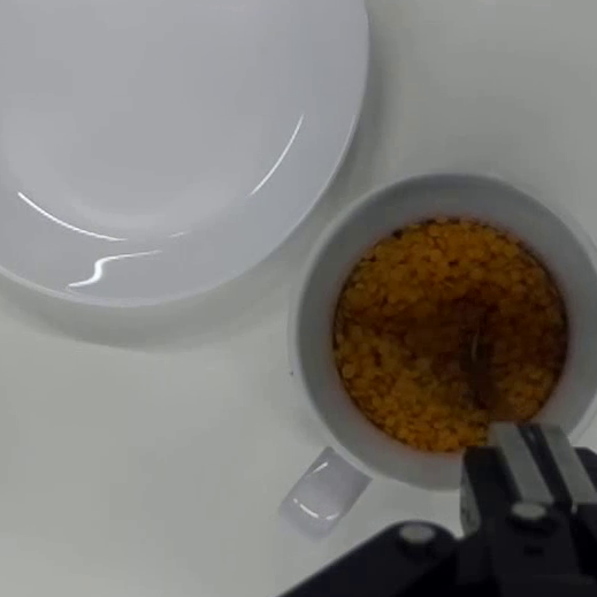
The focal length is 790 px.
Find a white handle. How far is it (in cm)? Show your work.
Pixel: (326, 492)
Opposite edges: (301, 478), (346, 512)
Apparent size = √((346 − 301)² + (512 − 478)²) = 56 px
Real size ≈ 2.2 cm
Depth = focal length × real size ÷ apparent size = 790 × 2.2 ÷ 56 = 31.0 cm
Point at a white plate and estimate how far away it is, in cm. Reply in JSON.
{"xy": [127, 101], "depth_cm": 31.2}
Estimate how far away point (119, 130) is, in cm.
31.3
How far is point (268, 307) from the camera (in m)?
0.309
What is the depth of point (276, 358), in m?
0.314
